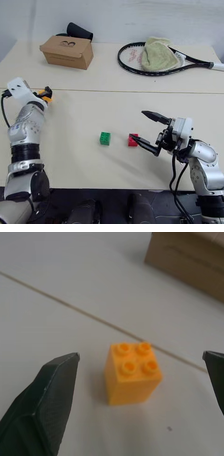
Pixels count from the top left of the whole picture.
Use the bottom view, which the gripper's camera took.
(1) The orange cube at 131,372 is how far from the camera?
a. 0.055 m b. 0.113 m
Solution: b.
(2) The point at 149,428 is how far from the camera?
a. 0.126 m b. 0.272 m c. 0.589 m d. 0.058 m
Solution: a.
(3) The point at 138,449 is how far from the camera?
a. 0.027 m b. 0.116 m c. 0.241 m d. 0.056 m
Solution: b.
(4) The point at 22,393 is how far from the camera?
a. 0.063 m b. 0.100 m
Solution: a.
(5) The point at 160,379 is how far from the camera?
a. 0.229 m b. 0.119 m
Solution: b.
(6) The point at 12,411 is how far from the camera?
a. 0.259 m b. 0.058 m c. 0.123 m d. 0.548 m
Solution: b.
